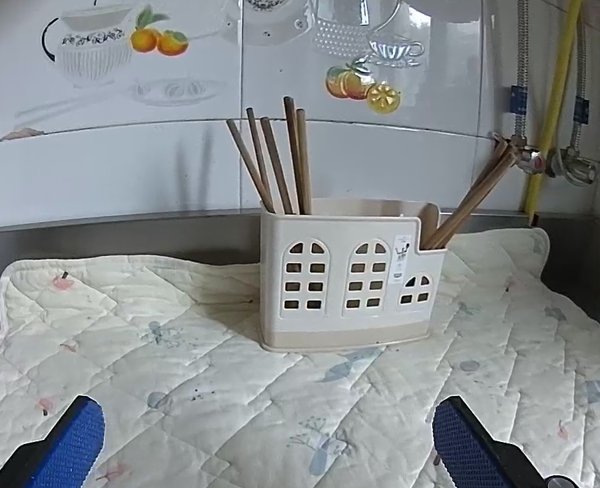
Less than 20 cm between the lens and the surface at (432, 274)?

No

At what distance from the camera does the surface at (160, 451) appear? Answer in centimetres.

26.4

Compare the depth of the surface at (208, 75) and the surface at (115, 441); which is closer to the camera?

surface at (115, 441)

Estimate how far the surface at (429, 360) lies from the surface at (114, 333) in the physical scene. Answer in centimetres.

34.0

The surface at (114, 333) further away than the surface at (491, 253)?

No

